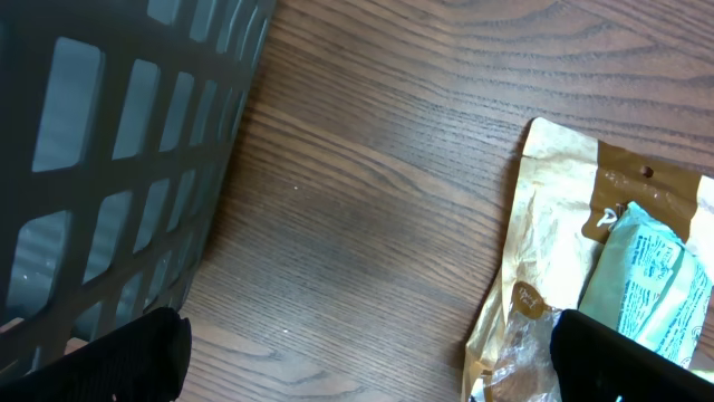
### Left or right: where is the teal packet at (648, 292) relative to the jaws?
Right

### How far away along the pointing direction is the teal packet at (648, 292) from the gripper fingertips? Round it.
Approximately 8 cm

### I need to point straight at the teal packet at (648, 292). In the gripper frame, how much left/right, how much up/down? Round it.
16 cm to the right / 6 cm down

